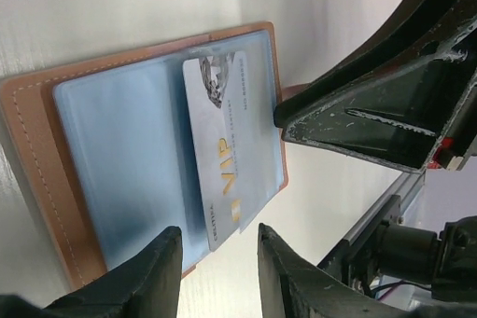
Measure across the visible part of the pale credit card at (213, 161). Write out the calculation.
True size ≈ 9.3 cm
Edge pixels: (213, 56), (213, 250)
Size in pixels = 250 - 56 = 194 px
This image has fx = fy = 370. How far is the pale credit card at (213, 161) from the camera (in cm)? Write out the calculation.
Depth = focal length × true size / size in pixels = 370 × 9.3 / 194 = 17.7 cm
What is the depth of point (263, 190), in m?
0.219
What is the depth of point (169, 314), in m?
0.110
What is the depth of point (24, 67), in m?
0.111
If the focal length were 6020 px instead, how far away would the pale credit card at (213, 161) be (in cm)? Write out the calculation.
Depth = focal length × true size / size in pixels = 6020 × 9.3 / 194 = 288.6 cm
